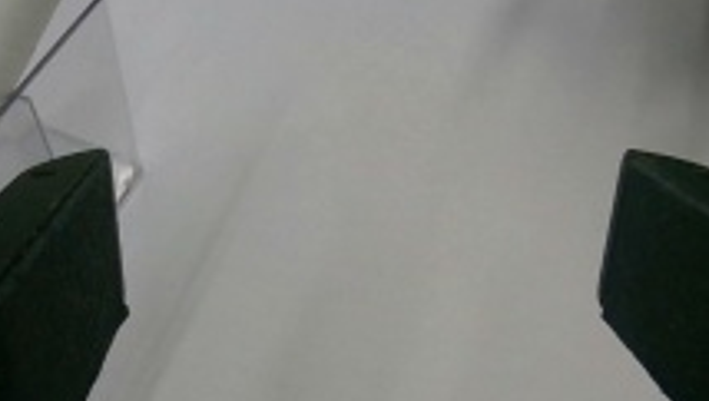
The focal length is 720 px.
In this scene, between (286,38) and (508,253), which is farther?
(286,38)

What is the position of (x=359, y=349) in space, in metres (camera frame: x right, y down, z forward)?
(0.001, 0.051, 0.244)

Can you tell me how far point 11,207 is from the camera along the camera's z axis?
0.087 m

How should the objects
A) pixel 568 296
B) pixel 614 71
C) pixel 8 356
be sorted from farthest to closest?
pixel 614 71 → pixel 568 296 → pixel 8 356

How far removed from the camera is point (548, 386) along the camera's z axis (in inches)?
9.58

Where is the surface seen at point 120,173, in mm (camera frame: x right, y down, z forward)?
(-88, -10, 266)

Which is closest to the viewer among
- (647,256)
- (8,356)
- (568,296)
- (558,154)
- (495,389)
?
(8,356)

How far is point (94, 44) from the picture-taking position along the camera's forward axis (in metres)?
0.209

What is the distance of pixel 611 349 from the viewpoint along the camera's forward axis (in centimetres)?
25.4

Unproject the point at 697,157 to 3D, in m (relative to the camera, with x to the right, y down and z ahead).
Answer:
(0.141, -0.018, 0.306)

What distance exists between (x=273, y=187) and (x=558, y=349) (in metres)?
0.120

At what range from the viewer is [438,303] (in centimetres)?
25.7

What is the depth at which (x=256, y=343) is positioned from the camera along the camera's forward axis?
241 millimetres

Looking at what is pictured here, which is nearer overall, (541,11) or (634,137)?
(634,137)

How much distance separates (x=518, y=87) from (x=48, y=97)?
200 mm

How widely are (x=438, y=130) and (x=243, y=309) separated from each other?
0.369 ft

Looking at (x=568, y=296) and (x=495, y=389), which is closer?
(x=495, y=389)

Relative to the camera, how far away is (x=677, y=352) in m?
0.096

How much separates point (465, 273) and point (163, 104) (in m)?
0.140

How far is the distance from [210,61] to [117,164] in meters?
0.074

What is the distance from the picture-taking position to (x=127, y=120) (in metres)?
0.251

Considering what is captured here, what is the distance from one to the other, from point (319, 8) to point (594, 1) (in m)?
0.132

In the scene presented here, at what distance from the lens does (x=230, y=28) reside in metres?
0.325
